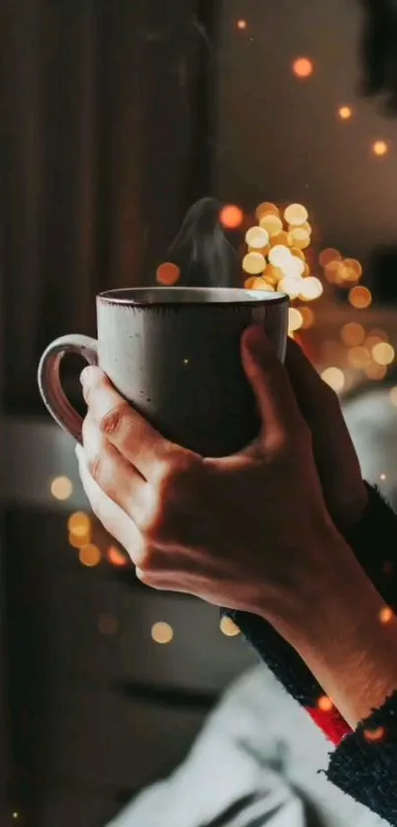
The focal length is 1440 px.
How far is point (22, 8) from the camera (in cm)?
75.9
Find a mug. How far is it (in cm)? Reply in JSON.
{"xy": [174, 360], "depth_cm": 63.4}
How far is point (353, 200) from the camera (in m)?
0.71
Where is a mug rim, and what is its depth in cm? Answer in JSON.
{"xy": [221, 302], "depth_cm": 64.6}
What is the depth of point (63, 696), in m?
0.84
